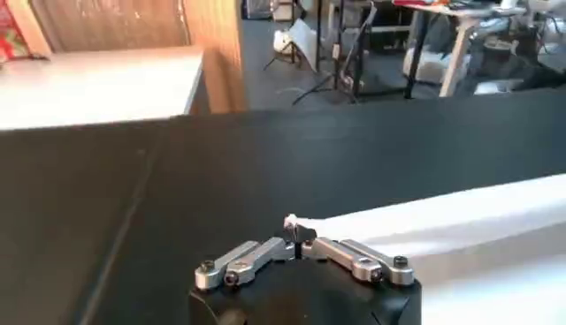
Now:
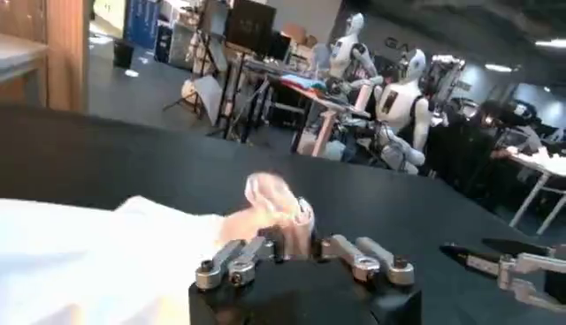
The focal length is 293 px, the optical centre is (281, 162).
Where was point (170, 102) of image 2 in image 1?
[268, 61]
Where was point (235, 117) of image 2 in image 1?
[345, 57]
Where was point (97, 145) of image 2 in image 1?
[338, 139]
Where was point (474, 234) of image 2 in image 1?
out of view
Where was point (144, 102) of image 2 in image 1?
[246, 66]
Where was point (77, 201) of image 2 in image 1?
[383, 201]
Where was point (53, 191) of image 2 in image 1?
[357, 194]
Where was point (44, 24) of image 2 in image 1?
[186, 26]
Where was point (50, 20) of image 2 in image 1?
[192, 21]
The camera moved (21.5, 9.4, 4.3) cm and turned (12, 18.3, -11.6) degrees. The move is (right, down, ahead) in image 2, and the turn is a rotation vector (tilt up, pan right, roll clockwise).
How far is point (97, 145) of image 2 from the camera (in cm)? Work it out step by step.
Same point in image 1: (338, 139)
Lens distortion: small
Without the rotation = (338, 139) rotated by (-12, -18.3, 11.6) degrees = (241, 203)
Parallax in x = 241 - 97 = 144 px
Pixels from centre = 241 - 281 = -40 px
Depth = (focal length * move right - pixels from centre * move ahead) / parallax = (293 * 21.5 - (-40) * 4.3) / 144 = (6299.5 - (-172)) / 144 = 6471.5 / 144 = 44.9 cm
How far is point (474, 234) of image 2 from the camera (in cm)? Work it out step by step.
Same point in image 1: out of view, so can't triangulate
Depth by eye: about 53.7 cm
